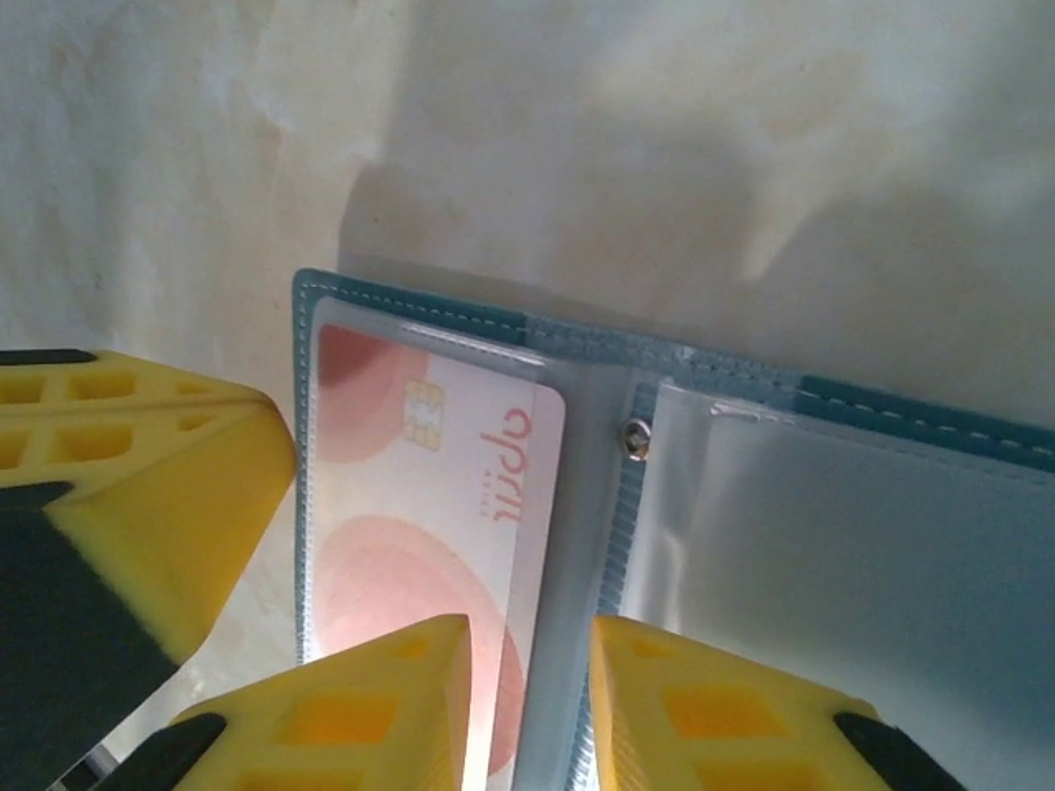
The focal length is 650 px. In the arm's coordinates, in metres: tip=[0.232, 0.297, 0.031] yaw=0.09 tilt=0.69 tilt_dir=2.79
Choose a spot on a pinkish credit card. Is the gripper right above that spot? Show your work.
Pinkish credit card: at (412, 544)
Going straight down, the gripper lands at: (572, 617)
Gap right in the picture ≈ -0.032 m
Gap up in the picture ≈ 0.005 m
Picture right, in the arm's axes = (cos(yaw), sin(yaw)) = (cos(0.09), sin(0.09)) = (0.996, 0.090)
Picture up, in the arm's axes = (-sin(yaw), cos(yaw)) = (-0.090, 0.996)
Move = gap right * picture right + gap up * picture up = -0.032 * (0.996, 0.090) + 0.005 * (-0.090, 0.996) = (-0.032, 0.002) m
Target = tip + move = (0.232, 0.297) + (-0.032, 0.002) = (0.200, 0.299) m
Length of the move = sqrt((-0.032)^2 + 0.002^2) = 0.032 m
Lined up (within 0.02 m)? 0.032 >= 0.02, so no
